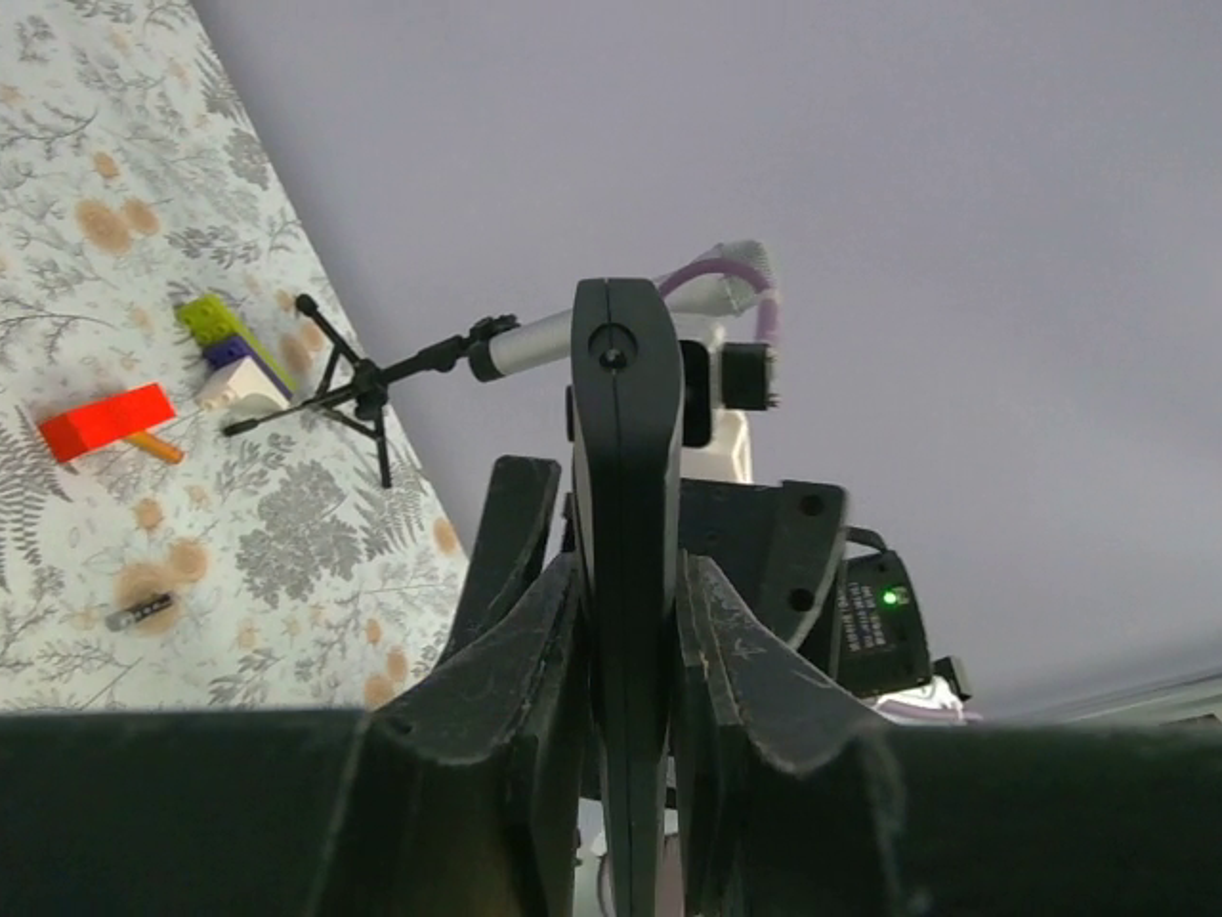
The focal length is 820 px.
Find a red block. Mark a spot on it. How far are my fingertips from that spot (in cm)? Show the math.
Where the fingertips would meet: pixel (639, 571), depth ≈ 14.9 cm
Red block: pixel (132, 411), depth ≈ 50.7 cm
Forward = object depth - fingertip depth = 50.7 - 14.9 = 35.8 cm
Right of the fingertips ≈ -32.1 cm
Down from the fingertips ≈ -5.3 cm
Total distance = √(forward² + right² + down²) = √(35.8² + (-32.1)² + (-5.3)²) = 48.4 cm
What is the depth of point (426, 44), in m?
0.755
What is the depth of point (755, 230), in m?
0.763
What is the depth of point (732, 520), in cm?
25.6
